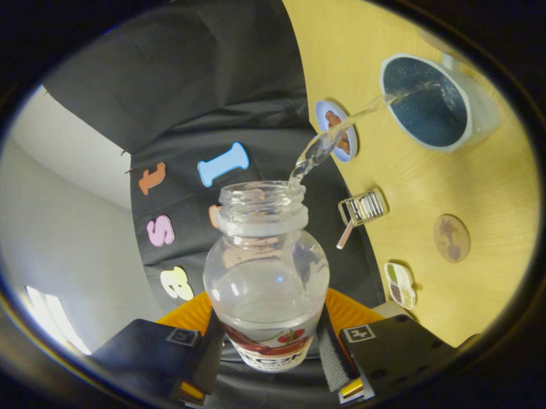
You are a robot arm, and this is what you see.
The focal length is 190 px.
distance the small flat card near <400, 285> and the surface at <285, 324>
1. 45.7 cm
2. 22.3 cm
1.
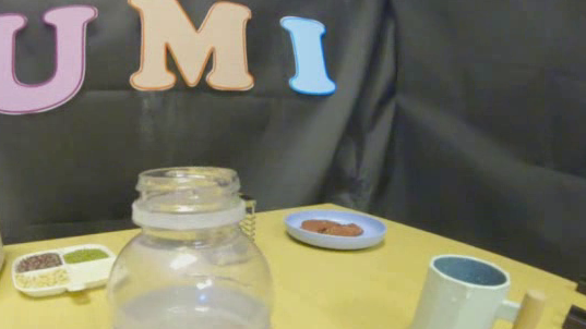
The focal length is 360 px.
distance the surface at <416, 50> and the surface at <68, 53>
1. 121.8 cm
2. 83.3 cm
1.
